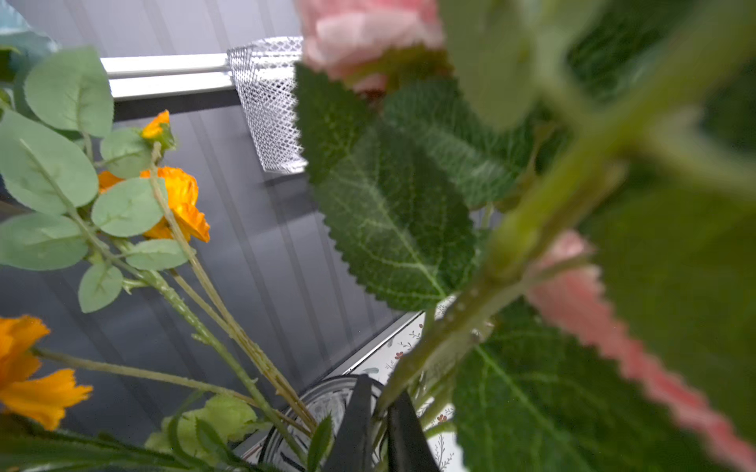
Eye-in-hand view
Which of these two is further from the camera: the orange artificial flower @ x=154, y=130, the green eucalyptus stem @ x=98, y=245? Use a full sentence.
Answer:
Between the orange artificial flower @ x=154, y=130 and the green eucalyptus stem @ x=98, y=245, the greater distance from the camera belongs to the orange artificial flower.
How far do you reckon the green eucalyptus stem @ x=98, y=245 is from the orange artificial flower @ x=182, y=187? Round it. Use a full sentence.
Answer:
Going straight from the green eucalyptus stem @ x=98, y=245 to the orange artificial flower @ x=182, y=187 covers 6 cm.
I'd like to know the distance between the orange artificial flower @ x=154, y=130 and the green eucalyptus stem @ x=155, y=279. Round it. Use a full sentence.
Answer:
Taking depth into account, the orange artificial flower @ x=154, y=130 and the green eucalyptus stem @ x=155, y=279 are 9 cm apart.
